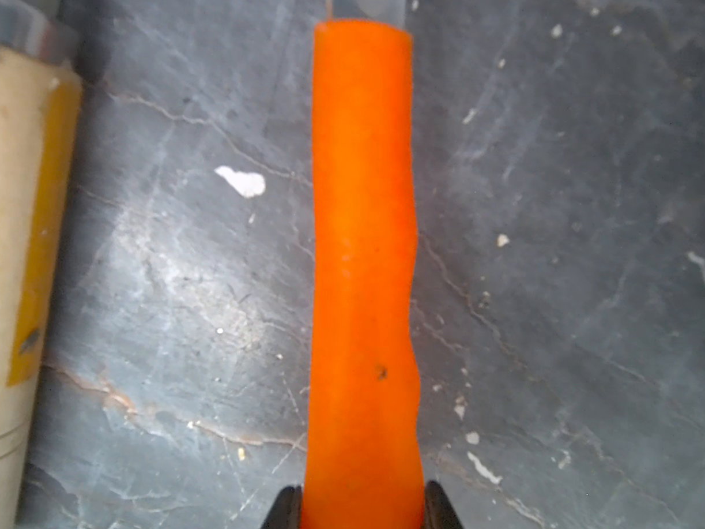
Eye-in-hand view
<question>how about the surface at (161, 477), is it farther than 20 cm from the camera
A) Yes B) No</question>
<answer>B)</answer>
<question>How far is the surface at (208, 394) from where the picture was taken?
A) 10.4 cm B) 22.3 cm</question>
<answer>A)</answer>
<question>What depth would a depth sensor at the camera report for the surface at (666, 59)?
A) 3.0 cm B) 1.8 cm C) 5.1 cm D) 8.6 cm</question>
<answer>D)</answer>
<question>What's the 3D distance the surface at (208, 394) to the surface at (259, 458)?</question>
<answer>2.3 cm</answer>
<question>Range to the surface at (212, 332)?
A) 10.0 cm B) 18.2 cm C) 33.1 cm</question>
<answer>A)</answer>
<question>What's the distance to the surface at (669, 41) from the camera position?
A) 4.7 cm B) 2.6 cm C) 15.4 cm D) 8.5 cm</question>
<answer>D)</answer>
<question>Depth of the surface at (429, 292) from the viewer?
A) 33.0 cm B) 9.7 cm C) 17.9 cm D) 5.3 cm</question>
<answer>B)</answer>
